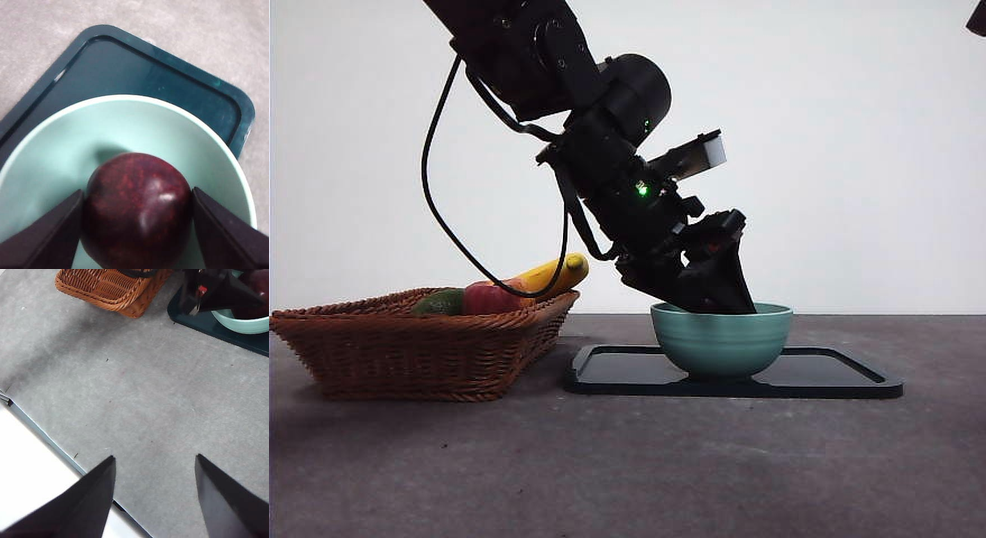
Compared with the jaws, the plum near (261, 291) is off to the right.
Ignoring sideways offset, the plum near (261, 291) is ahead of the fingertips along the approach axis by 0.20 metres.
